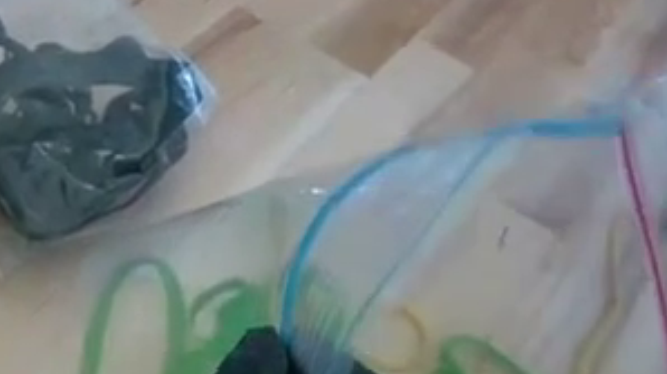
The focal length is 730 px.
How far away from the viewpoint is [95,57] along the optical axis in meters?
0.297

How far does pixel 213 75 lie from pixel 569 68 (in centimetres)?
21.4

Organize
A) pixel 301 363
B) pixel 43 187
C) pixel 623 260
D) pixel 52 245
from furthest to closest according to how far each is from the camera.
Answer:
pixel 623 260 > pixel 52 245 > pixel 43 187 > pixel 301 363

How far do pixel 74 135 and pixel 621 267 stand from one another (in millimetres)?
260

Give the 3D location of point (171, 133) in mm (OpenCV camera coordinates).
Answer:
(-68, -22, 296)

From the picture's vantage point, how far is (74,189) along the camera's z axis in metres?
0.264

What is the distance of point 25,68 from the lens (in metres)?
0.275

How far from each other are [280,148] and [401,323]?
0.105m

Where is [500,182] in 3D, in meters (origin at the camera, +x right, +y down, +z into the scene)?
(0.081, -0.001, 0.386)

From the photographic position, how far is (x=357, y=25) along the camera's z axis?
43.8 centimetres

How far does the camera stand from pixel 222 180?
33.8cm

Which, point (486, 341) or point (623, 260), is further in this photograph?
point (623, 260)

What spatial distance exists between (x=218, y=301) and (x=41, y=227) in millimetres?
79

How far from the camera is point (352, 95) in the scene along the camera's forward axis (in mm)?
399

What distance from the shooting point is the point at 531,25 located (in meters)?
0.480

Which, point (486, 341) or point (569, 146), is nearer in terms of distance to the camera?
point (486, 341)

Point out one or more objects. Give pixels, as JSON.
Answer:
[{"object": "clear zip bag", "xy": [551, 278]}]

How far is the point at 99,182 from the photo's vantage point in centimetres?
27.1
